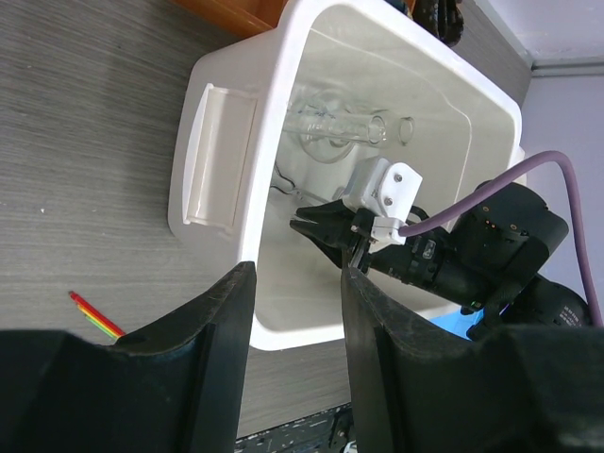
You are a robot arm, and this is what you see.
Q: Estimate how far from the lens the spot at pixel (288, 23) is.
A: 0.189 m.
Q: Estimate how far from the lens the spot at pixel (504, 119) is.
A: 0.382 m.
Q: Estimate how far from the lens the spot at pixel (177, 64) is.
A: 0.328 m.
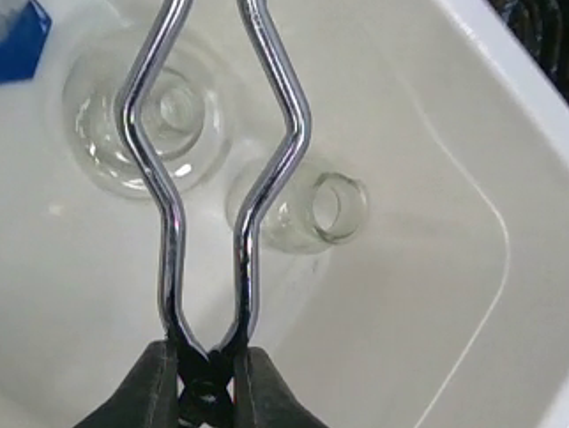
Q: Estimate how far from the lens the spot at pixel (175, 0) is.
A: 0.135 m.
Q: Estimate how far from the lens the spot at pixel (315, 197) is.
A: 0.308 m.
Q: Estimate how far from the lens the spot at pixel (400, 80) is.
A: 0.260 m.
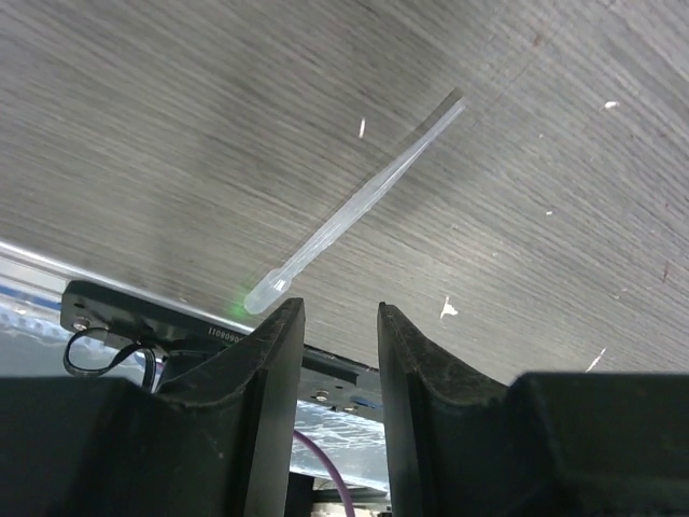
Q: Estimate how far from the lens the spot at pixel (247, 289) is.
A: 0.228 m.
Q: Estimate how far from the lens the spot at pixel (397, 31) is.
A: 0.105 m.
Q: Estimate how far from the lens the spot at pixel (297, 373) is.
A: 0.135 m.
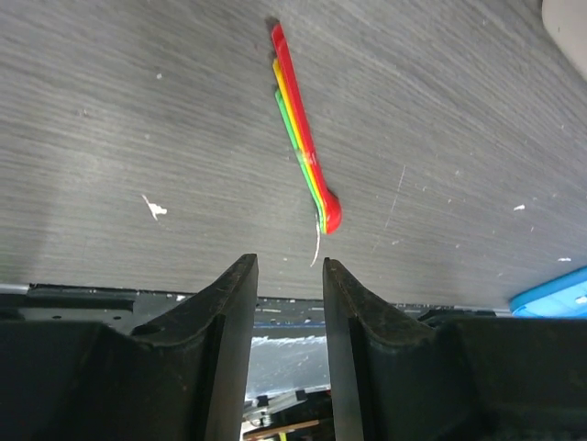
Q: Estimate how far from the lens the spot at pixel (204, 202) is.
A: 0.198 m.
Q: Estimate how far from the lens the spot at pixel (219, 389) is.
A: 0.076 m.
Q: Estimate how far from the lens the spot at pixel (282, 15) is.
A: 0.122 m.
